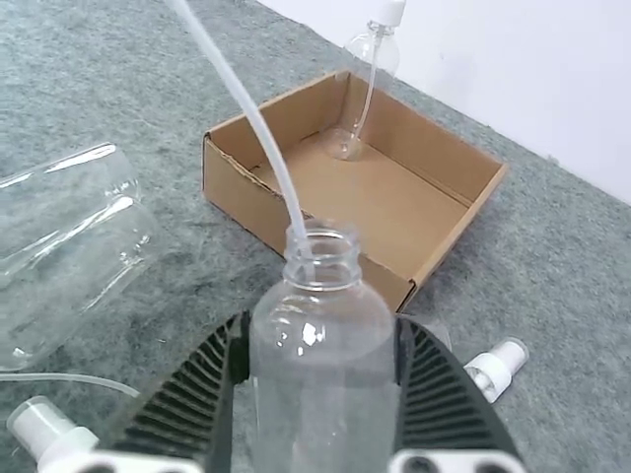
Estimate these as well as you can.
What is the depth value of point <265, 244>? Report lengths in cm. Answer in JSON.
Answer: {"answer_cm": 30.2}
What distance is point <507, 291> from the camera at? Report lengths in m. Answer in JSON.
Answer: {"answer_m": 0.323}
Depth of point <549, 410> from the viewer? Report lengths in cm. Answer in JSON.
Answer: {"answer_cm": 26.8}
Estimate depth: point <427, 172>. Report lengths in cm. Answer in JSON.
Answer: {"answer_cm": 37.4}
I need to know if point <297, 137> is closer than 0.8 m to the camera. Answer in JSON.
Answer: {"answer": true}
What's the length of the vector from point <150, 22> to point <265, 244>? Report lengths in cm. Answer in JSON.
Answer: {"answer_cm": 31.2}
